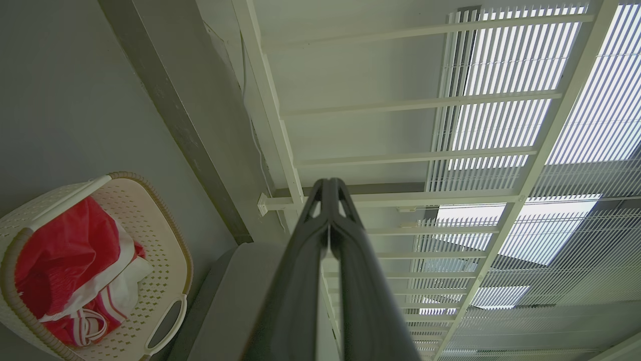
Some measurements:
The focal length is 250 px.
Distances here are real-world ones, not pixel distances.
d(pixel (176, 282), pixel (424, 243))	4 feet
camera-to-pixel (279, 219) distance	4 feet
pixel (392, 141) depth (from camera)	3 feet
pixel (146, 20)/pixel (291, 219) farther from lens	Pixel (291, 219)
